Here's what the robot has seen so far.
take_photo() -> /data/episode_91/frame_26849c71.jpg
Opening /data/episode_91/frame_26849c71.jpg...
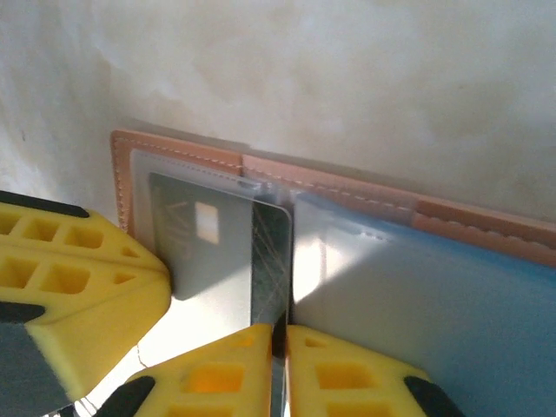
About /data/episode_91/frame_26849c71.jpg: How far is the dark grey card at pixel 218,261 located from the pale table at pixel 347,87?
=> It comes to 6.0 centimetres.
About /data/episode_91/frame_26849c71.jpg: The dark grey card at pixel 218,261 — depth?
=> Somewhere near 9.9 centimetres.
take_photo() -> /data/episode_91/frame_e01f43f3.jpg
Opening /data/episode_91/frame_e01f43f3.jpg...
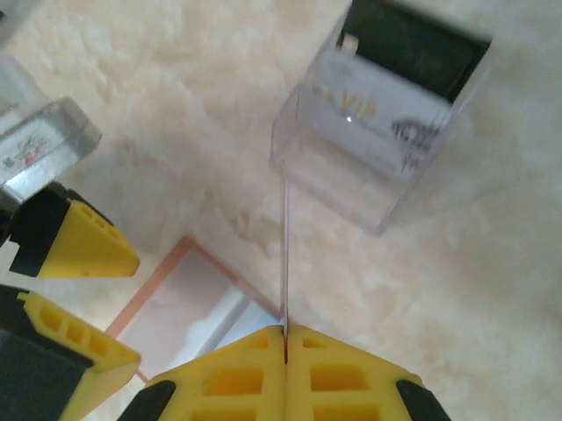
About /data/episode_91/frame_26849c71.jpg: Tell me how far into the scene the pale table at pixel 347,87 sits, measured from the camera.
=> 6.6 centimetres from the camera.
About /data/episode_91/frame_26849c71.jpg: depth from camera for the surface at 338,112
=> It's about 6.9 centimetres away.
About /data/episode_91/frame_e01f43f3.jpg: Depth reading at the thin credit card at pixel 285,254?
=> The camera is 26.5 centimetres from the thin credit card at pixel 285,254.
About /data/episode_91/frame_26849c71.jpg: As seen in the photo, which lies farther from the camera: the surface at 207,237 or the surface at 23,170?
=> The surface at 23,170, I'd say.
